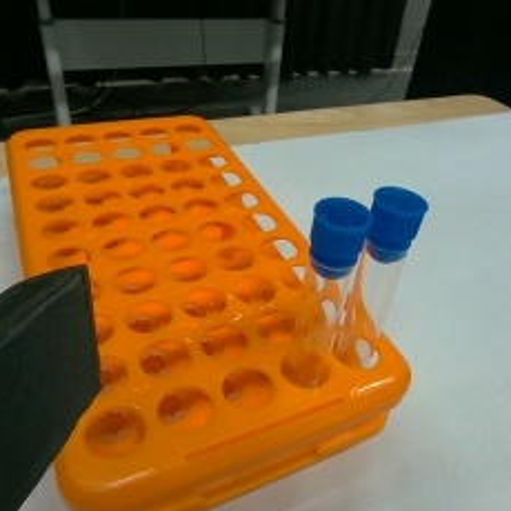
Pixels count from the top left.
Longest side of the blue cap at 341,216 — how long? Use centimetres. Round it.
2 cm.

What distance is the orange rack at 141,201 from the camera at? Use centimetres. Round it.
Close to 25 cm.

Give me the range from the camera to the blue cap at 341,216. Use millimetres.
136 mm or so.

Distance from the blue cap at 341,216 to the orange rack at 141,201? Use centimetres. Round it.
roughly 14 cm

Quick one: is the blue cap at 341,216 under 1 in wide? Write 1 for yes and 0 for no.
1

